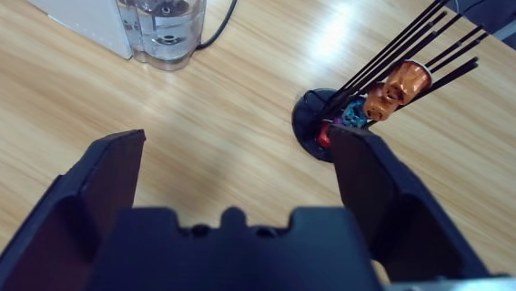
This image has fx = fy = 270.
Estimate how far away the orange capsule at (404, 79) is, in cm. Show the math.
Real span: about 2.6 cm
Opposite edges: (396, 69), (416, 94)
Span in the image = sqrt((416 - 396)^2 + (94 - 69)^2) = 32 px
Distance from the camera = focal length * real span / span in the image = 270 * 2.6 / 32 = 21.9 cm
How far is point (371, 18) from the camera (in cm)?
46.3
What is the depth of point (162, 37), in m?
0.307
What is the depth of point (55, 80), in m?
0.337
